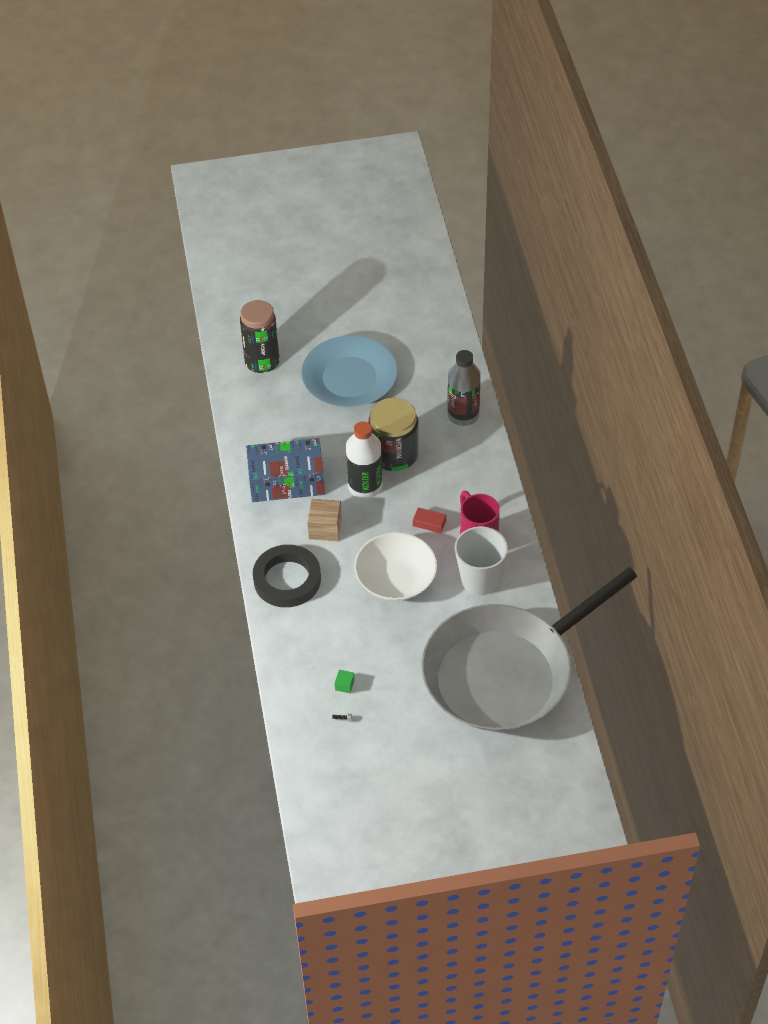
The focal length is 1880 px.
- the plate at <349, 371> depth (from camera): 3.47 meters
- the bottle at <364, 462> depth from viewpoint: 3.21 meters
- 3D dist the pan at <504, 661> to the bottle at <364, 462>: 0.43 meters
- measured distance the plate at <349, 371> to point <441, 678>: 0.69 meters
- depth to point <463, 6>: 5.27 meters
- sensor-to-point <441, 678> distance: 3.05 meters
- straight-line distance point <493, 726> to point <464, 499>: 0.43 meters
